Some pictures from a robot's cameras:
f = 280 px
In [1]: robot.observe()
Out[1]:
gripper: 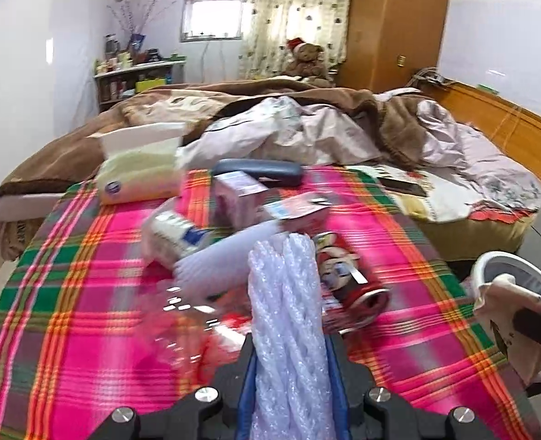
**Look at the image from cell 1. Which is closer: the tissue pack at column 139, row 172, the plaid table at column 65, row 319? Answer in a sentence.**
It looks like the plaid table is nearer.

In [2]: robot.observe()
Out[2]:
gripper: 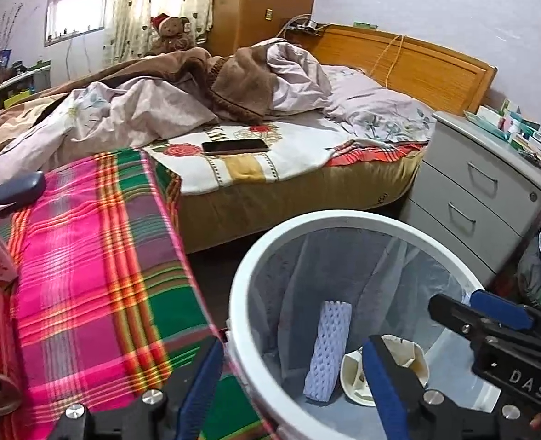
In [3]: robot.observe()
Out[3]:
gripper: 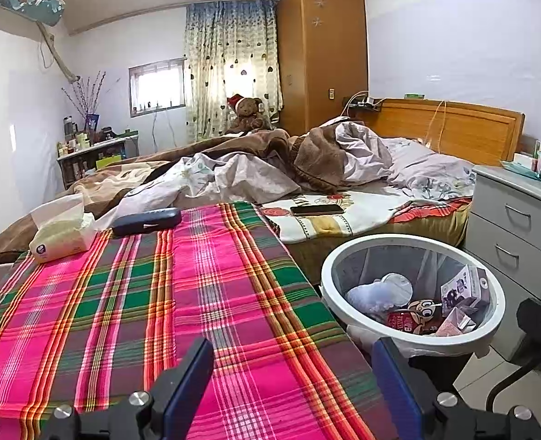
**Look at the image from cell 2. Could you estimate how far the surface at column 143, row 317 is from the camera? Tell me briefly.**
Close to 0.173 m.

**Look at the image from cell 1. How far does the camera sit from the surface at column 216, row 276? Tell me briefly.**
Looks like 0.222 m.

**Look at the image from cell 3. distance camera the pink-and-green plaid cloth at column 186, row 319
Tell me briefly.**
Looks like 0.268 m.

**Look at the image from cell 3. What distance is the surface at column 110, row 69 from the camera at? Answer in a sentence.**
The surface at column 110, row 69 sits about 2.184 m away.

